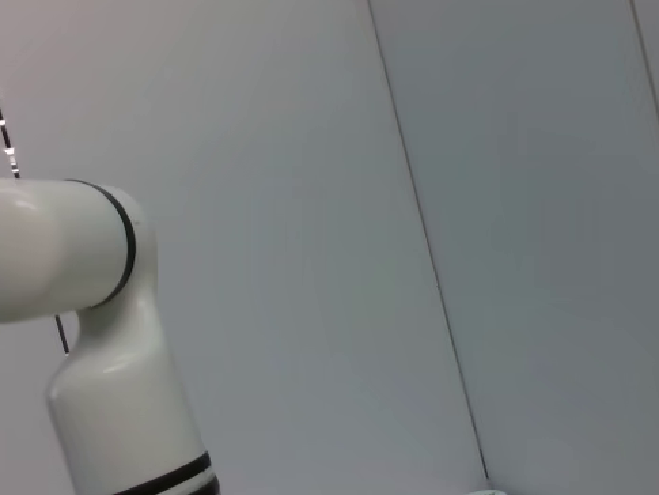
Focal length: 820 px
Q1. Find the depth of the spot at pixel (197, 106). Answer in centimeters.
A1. 85.1 centimeters

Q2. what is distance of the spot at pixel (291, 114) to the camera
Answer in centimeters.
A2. 88.3 centimeters

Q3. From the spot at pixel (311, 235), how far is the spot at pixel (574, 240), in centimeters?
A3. 30.0 centimeters

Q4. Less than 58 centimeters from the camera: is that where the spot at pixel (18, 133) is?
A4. no

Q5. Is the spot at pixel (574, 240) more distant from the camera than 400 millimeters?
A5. yes

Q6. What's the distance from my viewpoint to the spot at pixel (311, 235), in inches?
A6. 34.7 inches

